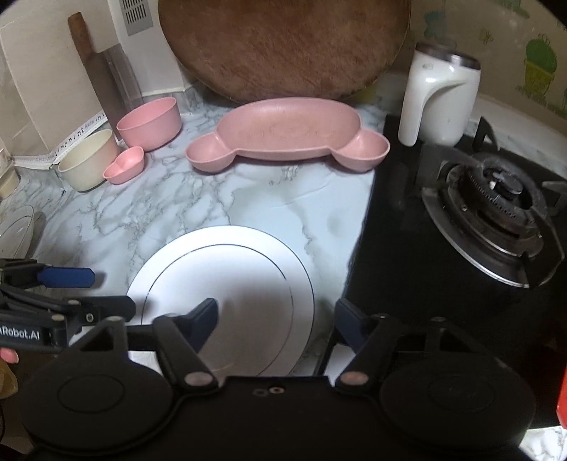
Give me the depth of the point at column 343, row 74. Tell me briefly.
Roughly 31.8 centimetres.
Which one is more distant from the lens: the black gas stove seen at column 489, row 209 or the cleaver seen at column 106, row 71? Answer in a sentence.
That would be the cleaver.
For this photo, is the point at column 111, row 235 or the point at column 474, row 235 closer to the camera? Reply in plain English.
The point at column 474, row 235, by the look of it.
